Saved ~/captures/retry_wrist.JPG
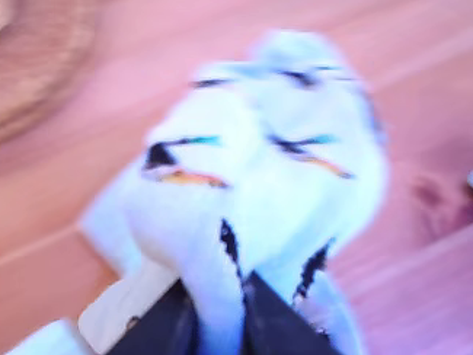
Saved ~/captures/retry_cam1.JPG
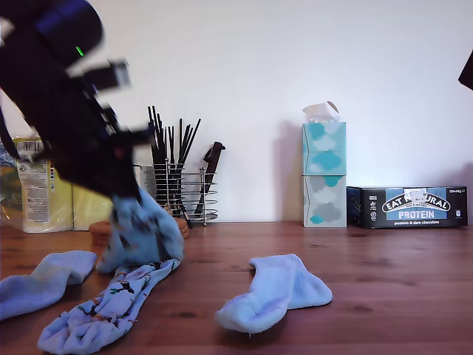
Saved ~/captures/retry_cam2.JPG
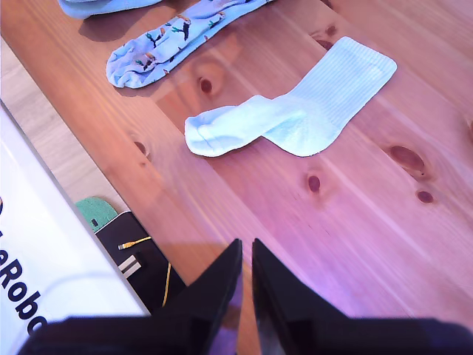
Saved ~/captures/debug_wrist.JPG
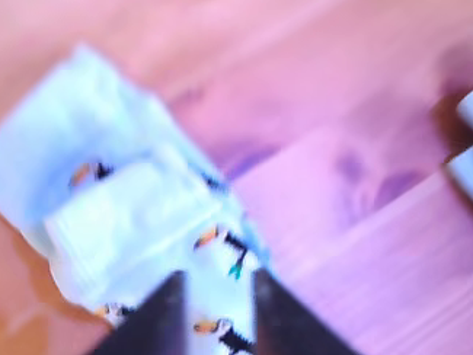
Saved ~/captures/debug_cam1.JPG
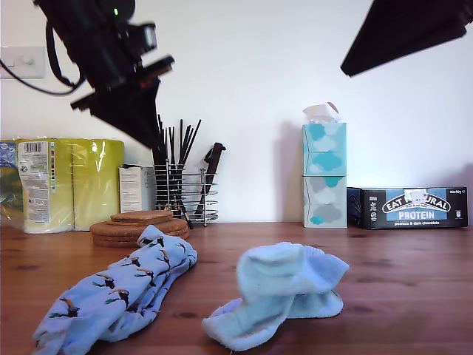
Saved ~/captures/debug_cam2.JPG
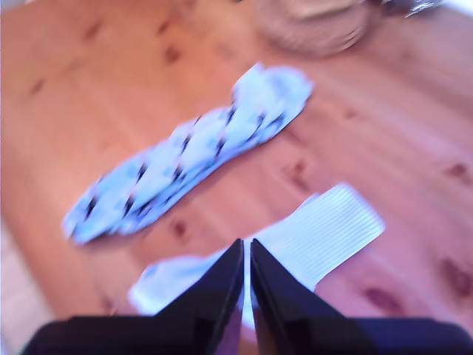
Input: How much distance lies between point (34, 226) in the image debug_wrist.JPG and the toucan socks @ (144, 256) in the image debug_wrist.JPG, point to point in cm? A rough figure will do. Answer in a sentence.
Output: That's roughly 5cm.
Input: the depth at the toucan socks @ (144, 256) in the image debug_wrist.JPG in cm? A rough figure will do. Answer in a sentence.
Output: I'd estimate 28cm.
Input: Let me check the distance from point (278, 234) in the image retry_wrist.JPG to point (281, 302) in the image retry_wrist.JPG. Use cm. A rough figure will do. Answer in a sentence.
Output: I'd say 4cm.
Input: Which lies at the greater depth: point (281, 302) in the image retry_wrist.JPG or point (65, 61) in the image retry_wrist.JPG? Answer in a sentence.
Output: Point (65, 61) in the image retry_wrist.JPG is more distant.
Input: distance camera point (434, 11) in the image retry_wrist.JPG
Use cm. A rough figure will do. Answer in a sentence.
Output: Its depth is about 30cm.
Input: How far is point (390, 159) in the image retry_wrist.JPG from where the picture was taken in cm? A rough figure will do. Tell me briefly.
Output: Estimated at 27cm.
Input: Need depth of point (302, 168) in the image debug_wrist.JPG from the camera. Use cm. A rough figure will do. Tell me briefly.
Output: 31cm, roughly.
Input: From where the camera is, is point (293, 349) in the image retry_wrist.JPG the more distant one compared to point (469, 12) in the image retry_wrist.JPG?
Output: no
